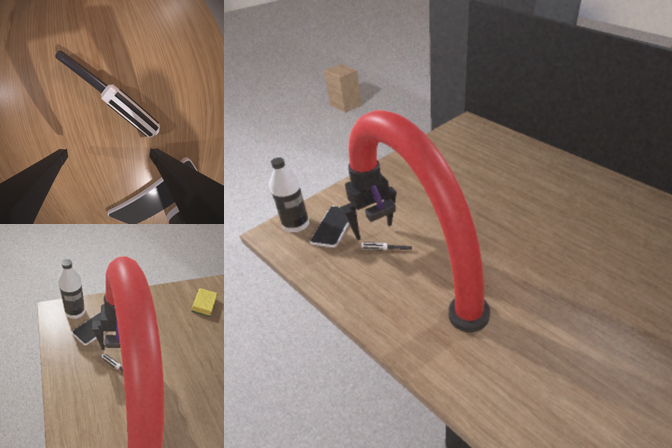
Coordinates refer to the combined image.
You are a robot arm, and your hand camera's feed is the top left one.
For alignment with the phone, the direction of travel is right.
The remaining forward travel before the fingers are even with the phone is 0.5 cm.
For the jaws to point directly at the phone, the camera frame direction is down.
